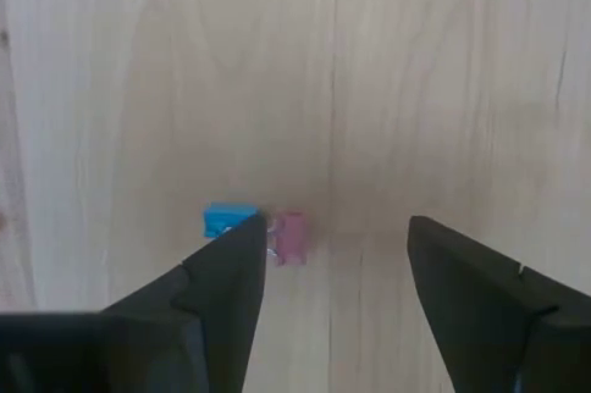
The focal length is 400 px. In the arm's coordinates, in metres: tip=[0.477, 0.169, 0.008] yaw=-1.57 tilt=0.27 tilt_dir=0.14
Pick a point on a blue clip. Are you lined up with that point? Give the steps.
Blue clip: at (224, 215)
Spot straight below the gripper: (342, 232)
Gap right in the image ≈ -0.035 m
Gap up in the image ≈ 0.006 m
Image right, in the arm's axes = (cos(yaw), sin(yaw)) = (cos(-1.57), sin(-1.57)) = (0.001, -1.000)
Image up, in the arm's axes = (-sin(yaw), cos(yaw)) = (1.000, 0.001)
Move = gap right × image right + gap up × image up = -0.035 × (0.001, -1.000) + 0.006 × (1.000, 0.001) = (0.006, 0.035) m
Goal = tip + move = (0.477, 0.169) + (0.006, 0.035) = (0.483, 0.204) m
Length of the move = √(0.006² + 0.035²) = 0.036 m
Lined up (within 0.02 m)? 0.036 ≥ 0.02, so no
